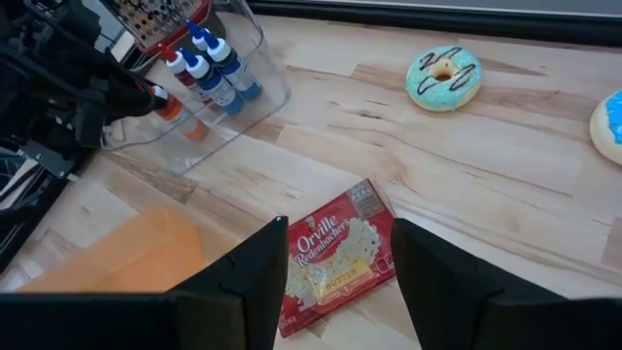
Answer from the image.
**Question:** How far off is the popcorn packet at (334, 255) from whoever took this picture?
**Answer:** 33.8 cm.

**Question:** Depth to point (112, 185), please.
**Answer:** 53.9 cm.

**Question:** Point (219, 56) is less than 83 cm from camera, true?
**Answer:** Yes.

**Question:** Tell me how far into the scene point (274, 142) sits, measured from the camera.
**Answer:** 44.8 cm.

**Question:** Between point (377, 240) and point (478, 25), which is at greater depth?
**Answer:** Point (478, 25).

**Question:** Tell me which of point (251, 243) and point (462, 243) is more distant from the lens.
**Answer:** Point (462, 243).

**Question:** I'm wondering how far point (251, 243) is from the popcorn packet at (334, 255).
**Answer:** 26.5 cm.

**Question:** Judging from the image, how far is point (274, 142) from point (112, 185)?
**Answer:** 30.9 cm.

